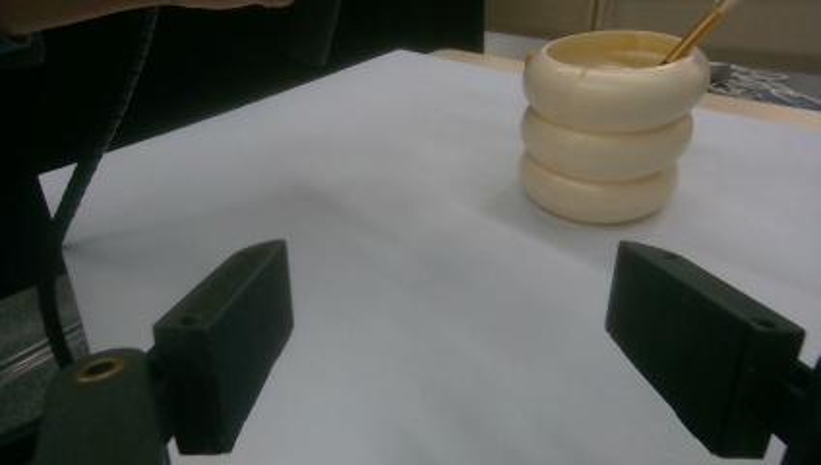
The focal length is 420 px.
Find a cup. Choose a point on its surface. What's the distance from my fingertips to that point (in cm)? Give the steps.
Where the fingertips would meet: pixel (443, 257), depth ≈ 11.2 cm
Cup: pixel (610, 101), depth ≈ 22.0 cm
Ahead = object depth - fingertip depth = 22.0 - 11.2 = 10.8 cm
Right of the fingertips ≈ 9.7 cm
Down from the fingertips ≈ -7.6 cm
Straight-line distance = √(ahead² + right² + down²) = √(10.8² + 9.7² + (-7.6)²) = 16.4 cm
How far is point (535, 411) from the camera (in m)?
0.180
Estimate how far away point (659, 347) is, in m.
0.084
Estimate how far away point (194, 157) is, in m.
0.433
